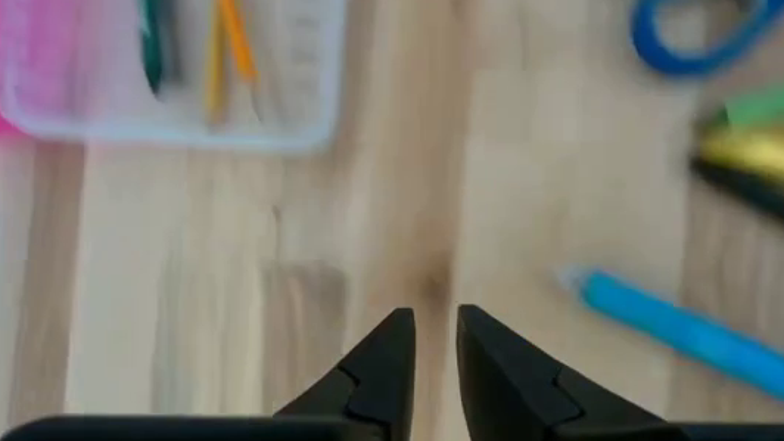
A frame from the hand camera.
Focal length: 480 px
how much do we shift the wrist sideways to center the fingers on the blue pen near x=716, y=344
Use cm.
Right 10.8 centimeters
What advance is still needed to bring the fingertips level with the blue pen near x=716, y=344, in cm?
5.4 centimeters
The blue pen near x=716, y=344: how far above or below the gripper axis, as the wrist camera sees it, in cm?
Down 3.7 centimeters
